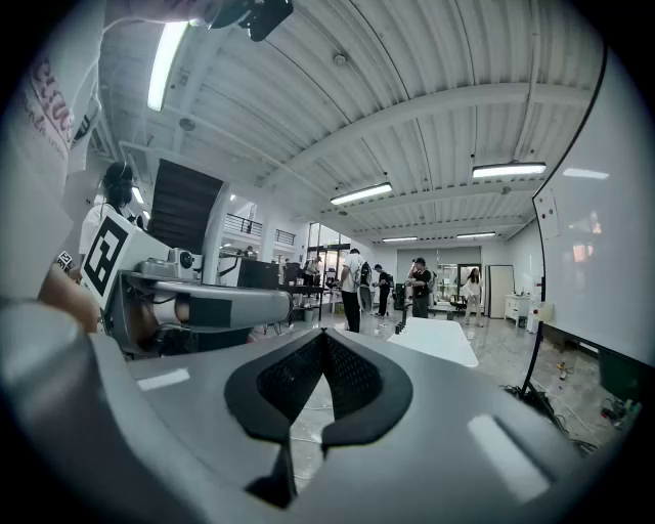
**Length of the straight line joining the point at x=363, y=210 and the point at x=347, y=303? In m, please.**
Roughly 1.843 meters in a straight line.

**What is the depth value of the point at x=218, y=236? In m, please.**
Looks like 2.085 meters.

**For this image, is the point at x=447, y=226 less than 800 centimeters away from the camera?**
yep

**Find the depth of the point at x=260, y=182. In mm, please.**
I'd say 2351 millimeters.

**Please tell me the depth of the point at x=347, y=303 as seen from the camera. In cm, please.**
223.7 centimeters or so.

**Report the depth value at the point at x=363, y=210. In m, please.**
Somewhere near 2.959 meters.

